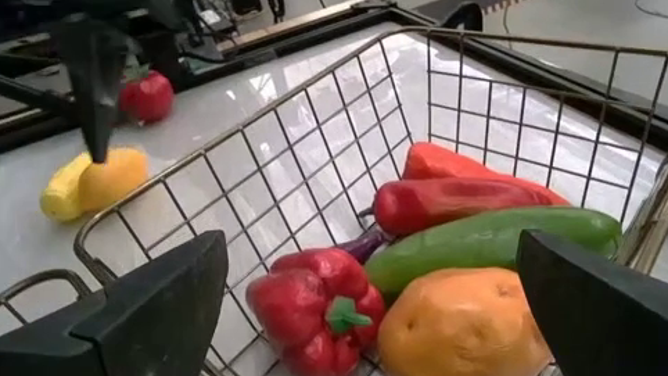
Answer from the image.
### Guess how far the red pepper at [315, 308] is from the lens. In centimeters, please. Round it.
25cm

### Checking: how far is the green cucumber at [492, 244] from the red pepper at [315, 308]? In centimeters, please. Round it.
12cm

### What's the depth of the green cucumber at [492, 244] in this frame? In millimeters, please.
280mm

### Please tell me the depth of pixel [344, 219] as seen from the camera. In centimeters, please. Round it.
38cm

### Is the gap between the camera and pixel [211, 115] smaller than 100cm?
Yep

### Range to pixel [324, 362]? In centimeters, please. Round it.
25cm

